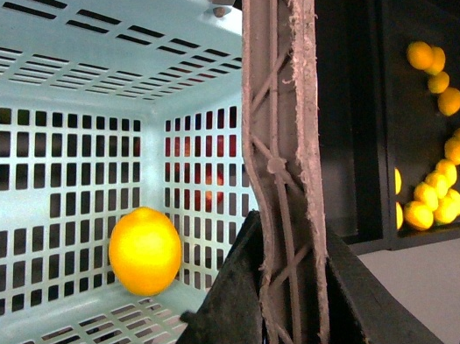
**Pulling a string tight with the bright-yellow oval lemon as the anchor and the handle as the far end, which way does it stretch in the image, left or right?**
right

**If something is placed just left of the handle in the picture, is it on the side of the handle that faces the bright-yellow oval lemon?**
yes

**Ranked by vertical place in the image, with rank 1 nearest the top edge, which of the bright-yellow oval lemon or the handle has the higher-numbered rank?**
the bright-yellow oval lemon

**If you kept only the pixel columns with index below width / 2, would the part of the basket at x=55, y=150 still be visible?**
yes

